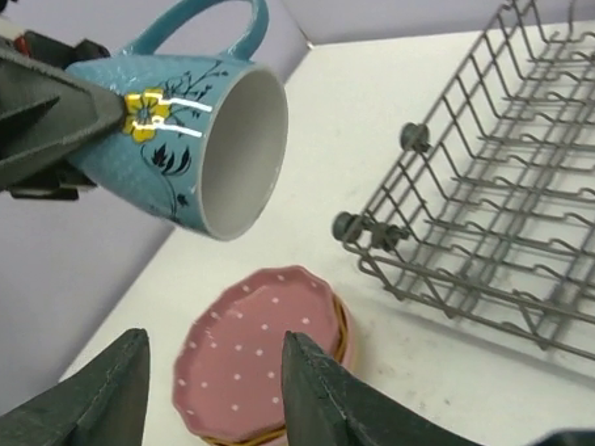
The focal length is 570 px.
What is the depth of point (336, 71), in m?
0.891
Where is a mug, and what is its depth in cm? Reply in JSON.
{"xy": [189, 162], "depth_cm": 23.4}
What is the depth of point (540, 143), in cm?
56.8
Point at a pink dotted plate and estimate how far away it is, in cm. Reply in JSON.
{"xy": [227, 398], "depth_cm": 56.0}
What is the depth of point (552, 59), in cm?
62.7
